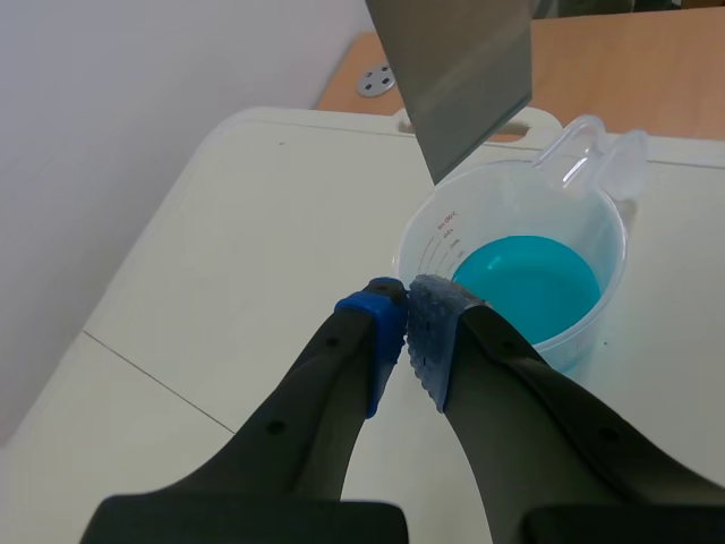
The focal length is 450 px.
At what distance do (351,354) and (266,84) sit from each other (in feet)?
2.324

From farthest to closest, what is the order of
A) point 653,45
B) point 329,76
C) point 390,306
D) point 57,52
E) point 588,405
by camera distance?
point 329,76 > point 653,45 > point 57,52 > point 390,306 > point 588,405

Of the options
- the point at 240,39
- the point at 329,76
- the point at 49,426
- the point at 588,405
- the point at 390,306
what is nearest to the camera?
the point at 588,405

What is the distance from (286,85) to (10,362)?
1.792 feet

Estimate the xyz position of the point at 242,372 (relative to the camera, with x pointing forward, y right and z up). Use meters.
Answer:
(0.322, -0.089, -0.066)

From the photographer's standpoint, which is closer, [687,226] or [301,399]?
[301,399]

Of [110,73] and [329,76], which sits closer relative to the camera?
[110,73]

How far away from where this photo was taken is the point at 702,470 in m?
0.193

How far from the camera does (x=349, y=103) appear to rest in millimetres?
812

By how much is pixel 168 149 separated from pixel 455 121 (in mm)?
557

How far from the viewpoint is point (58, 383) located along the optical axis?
0.402 m

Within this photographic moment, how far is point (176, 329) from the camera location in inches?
14.58

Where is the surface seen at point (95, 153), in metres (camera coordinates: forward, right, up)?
(0.519, -0.318, 0.150)

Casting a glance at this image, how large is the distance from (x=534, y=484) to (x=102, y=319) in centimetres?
43.9

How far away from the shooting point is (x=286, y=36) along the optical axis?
2.324 feet

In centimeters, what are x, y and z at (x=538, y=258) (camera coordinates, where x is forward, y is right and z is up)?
(24.8, 9.6, 1.2)

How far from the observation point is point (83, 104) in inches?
19.56

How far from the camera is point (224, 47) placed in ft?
2.043

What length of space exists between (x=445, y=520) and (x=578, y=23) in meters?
0.686

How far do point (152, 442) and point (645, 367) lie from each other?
0.326 meters

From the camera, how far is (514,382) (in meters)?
0.080

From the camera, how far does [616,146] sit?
191 mm
